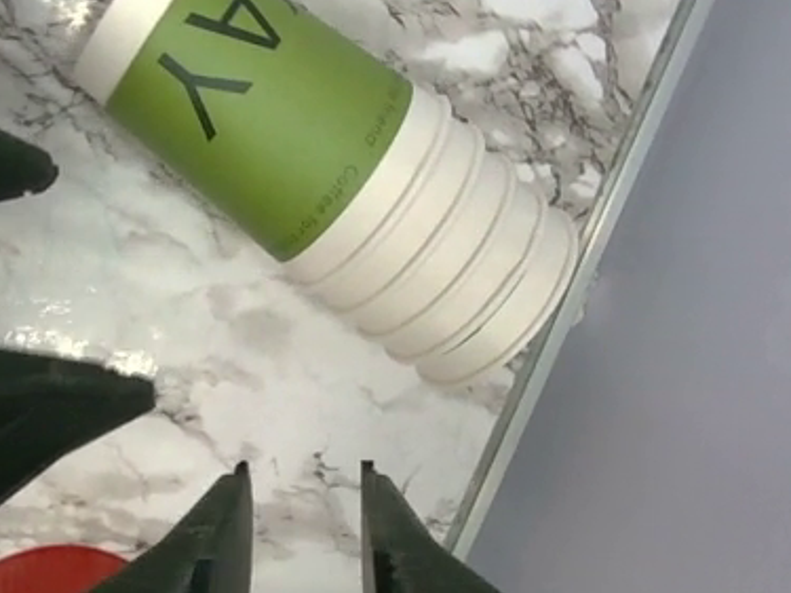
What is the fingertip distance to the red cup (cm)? 25
